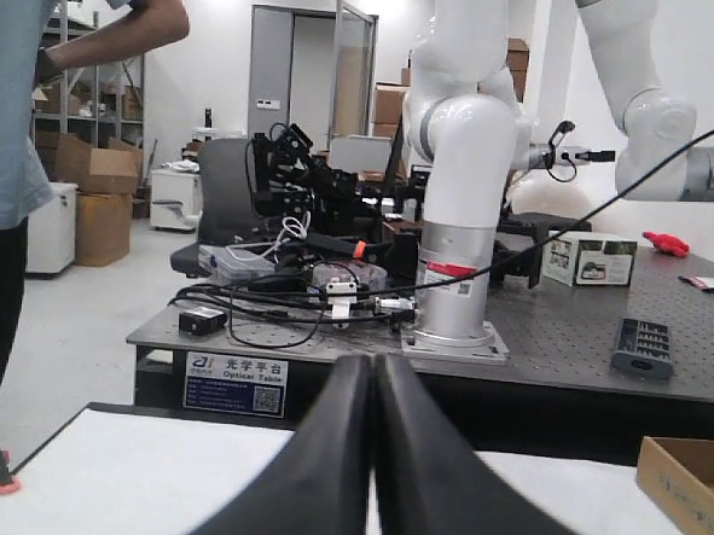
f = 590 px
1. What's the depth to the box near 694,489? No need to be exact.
Approximately 50 centimetres
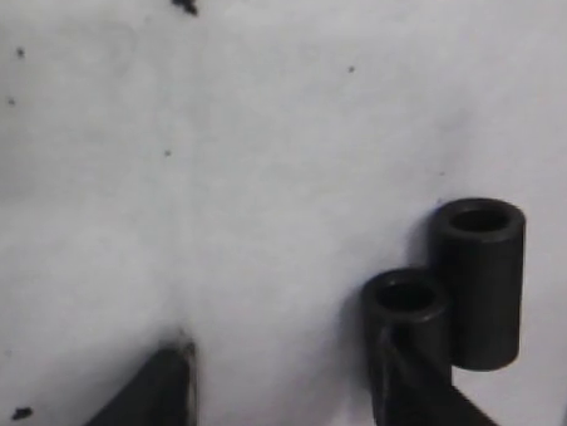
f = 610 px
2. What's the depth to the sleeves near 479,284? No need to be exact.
Approximately 12 centimetres
